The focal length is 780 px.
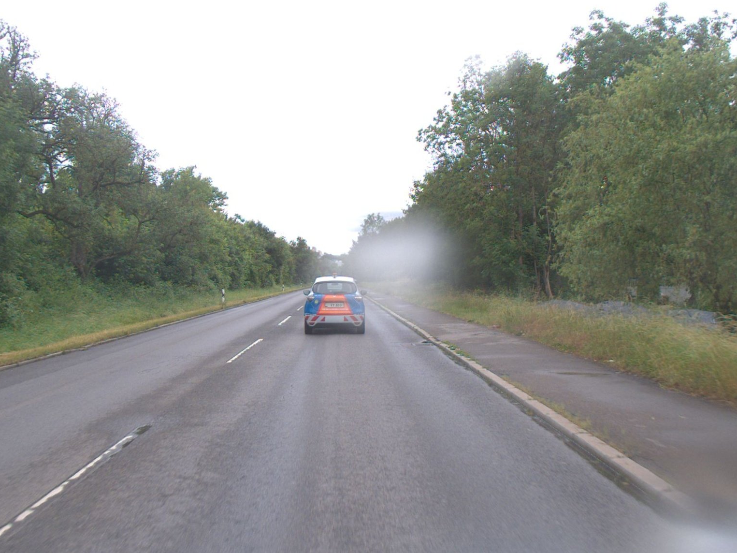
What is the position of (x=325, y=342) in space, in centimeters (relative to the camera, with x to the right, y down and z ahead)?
(-102, 150, 1847)

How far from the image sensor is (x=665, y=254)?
52.7 feet

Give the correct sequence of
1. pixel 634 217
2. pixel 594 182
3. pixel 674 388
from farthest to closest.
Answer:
pixel 594 182 → pixel 634 217 → pixel 674 388

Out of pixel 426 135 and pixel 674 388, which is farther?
pixel 426 135

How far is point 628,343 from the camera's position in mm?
12463

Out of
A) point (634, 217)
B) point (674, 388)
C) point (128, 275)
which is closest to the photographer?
point (674, 388)

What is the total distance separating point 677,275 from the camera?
15949mm

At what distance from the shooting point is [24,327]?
23411mm

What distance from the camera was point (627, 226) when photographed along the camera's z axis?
1680 cm

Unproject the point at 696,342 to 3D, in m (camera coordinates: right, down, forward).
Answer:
(3.84, 0.74, 9.31)

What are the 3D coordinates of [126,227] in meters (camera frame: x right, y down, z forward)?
(-15.07, -2.90, 48.02)

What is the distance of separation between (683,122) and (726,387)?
10.1 metres

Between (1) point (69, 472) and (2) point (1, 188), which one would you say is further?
(2) point (1, 188)

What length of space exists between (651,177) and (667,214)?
1.07 meters

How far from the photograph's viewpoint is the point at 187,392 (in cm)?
1037

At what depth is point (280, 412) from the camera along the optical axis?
29.2ft

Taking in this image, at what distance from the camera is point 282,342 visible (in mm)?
18382

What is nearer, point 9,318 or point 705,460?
point 705,460

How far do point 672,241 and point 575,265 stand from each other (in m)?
2.49

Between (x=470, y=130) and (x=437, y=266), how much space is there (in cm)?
2315

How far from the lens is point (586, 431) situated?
296 inches

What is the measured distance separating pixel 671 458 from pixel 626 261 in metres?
11.2

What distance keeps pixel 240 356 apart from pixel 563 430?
8.40 m
